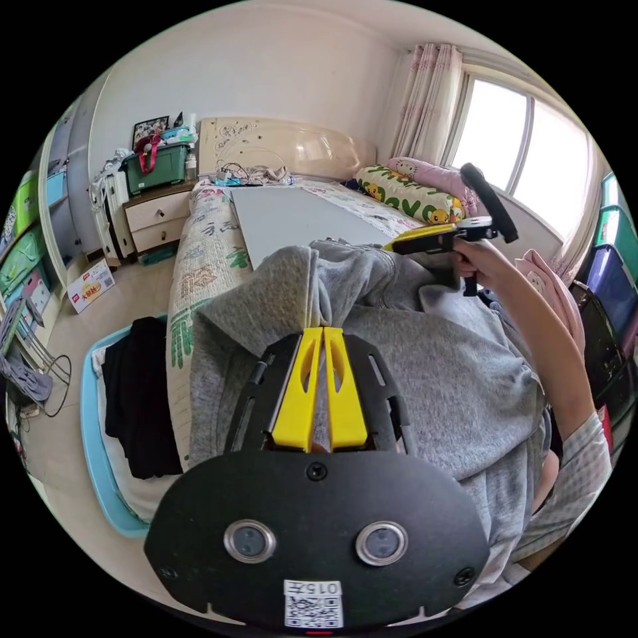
The point at (266,205) is how far from the camera? Use a full sentence.
The z-distance from the camera to the point at (266,205) is 1.02 metres.
I'd like the distance from the camera to the point at (425,177). Use a full sentence.
In camera coordinates, the point at (425,177) has a depth of 1.79 metres.
Need the camera-distance difference: the point at (275,226) minus the point at (213,241). Use a full sentence.
The distance from the camera to the point at (275,226) minus the distance to the point at (213,241) comes out to 0.10 metres.
